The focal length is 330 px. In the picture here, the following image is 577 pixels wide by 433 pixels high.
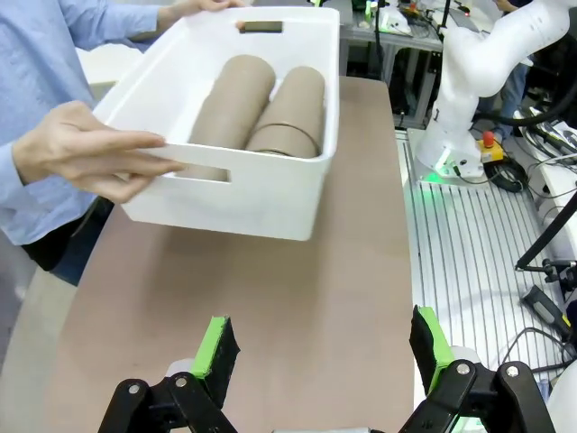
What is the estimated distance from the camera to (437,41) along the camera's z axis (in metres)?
1.637

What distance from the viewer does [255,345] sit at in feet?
1.544

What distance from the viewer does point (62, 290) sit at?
1448 mm

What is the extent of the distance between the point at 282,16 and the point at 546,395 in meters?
0.933

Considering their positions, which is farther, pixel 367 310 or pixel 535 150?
pixel 535 150

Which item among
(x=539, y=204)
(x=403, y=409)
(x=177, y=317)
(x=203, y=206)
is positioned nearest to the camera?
(x=203, y=206)

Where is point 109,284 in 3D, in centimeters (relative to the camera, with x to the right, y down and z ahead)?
(-32.5, 11.3, 52.6)

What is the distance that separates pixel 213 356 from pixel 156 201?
0.894ft

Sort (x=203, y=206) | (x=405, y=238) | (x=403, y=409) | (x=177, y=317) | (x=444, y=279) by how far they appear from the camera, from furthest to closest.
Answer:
(x=444, y=279), (x=405, y=238), (x=177, y=317), (x=403, y=409), (x=203, y=206)

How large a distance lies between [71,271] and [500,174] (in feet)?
4.099

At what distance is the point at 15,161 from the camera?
0.794ft

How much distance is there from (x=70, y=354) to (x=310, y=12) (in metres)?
0.714

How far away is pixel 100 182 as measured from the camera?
26.3 cm

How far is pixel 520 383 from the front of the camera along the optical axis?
74 millimetres

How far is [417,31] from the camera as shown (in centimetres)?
170.7

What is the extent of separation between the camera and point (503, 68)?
0.562m

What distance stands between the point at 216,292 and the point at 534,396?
499mm

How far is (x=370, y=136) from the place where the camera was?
2.512ft

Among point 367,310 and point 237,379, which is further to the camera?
point 367,310

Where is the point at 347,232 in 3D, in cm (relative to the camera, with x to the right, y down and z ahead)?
(10.8, 1.8, 59.5)

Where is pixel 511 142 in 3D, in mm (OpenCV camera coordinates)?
(774, -275, 928)

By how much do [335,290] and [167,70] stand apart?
44.7 centimetres
